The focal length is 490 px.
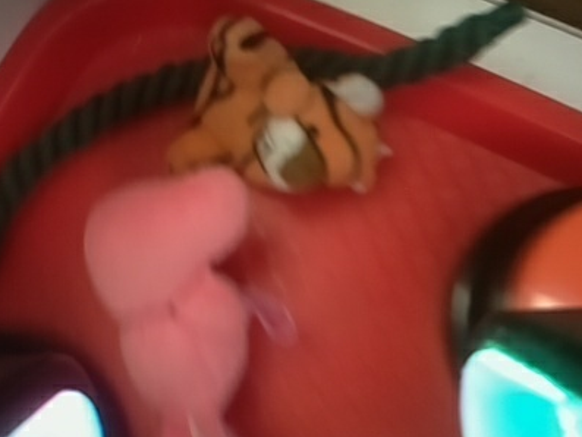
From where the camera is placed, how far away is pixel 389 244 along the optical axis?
0.505ft

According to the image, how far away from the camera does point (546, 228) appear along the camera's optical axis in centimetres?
12.4

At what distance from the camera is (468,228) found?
0.154 metres

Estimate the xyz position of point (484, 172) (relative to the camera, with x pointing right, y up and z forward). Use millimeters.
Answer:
(64, 15, 158)

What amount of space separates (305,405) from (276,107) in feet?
0.285

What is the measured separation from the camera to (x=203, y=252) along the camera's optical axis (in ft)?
0.374

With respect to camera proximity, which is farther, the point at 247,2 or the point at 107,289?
the point at 247,2

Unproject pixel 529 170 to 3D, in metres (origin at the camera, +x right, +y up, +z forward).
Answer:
(0.079, 0.016, 0.158)

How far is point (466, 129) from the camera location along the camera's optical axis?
15.8cm

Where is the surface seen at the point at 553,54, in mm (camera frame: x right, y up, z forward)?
(96, 60, 173)

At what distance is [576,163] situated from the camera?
14.9 cm

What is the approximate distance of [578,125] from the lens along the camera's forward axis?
14.6 centimetres

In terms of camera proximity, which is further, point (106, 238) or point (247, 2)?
point (247, 2)

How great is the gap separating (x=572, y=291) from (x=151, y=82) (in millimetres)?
137

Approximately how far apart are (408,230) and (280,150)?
0.053 m

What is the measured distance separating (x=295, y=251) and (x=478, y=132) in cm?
7.1

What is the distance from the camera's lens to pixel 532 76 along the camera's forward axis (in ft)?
0.560

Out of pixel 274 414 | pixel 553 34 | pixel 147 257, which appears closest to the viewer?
pixel 147 257

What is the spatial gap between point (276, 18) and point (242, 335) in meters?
0.099

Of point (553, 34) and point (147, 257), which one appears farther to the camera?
point (553, 34)

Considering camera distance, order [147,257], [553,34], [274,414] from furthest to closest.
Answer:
[553,34]
[274,414]
[147,257]

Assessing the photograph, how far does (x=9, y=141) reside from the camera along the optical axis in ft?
0.516

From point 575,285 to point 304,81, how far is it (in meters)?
0.085
